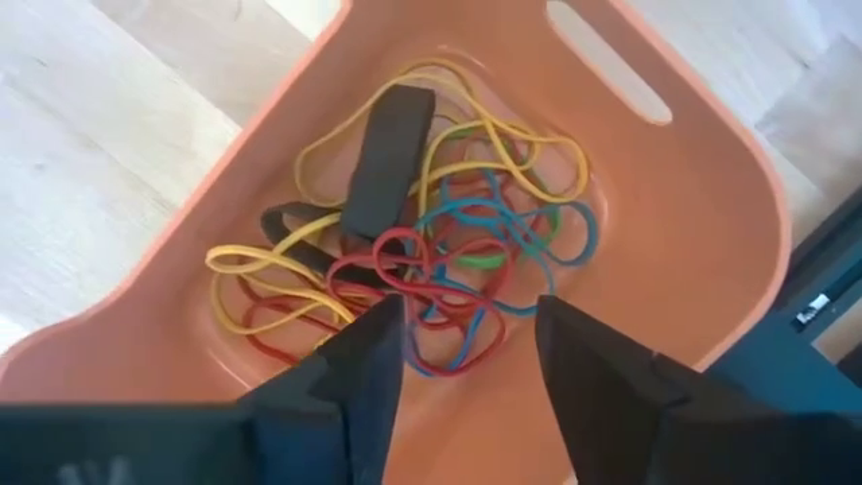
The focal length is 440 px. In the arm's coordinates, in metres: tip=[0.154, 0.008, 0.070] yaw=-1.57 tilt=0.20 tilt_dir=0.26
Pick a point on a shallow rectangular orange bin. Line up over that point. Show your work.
Shallow rectangular orange bin: at (678, 282)
Going straight down, the gripper lands at: (466, 257)
Error right in the picture ~ 0.067 m
Error up in the picture ~ 0.000 m
Picture right, in the arm's axes = (cos(yaw), sin(yaw)) = (cos(-1.57), sin(-1.57)) = (0.001, -1.000)
Picture up, in the arm's axes = (-sin(yaw), cos(yaw)) = (1.000, 0.001)
Move = error right * picture right + error up * picture up = 0.067 * (0.001, -1.000) + 0.000 * (1.000, 0.001) = (0.000, -0.067) m
Goal = tip + move = (0.154, 0.008) + (0.000, -0.067) = (0.154, -0.059) m
Distance to move = sqrt(0.000**2 + (-0.067)**2) = 0.067 m
Lined up to begin with (within 0.02 m)? 0.067 >= 0.02, so no
